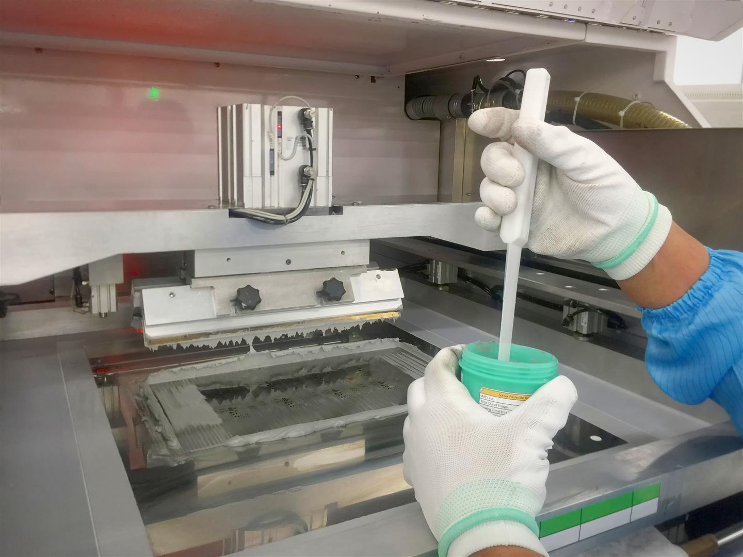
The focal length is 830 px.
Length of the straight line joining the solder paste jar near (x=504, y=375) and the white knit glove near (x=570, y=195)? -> roughly 16.4 cm
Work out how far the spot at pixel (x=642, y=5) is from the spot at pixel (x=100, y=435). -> roughly 61.7 cm
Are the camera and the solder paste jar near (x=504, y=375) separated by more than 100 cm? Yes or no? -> no
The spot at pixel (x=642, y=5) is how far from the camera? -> roughly 77.4 cm
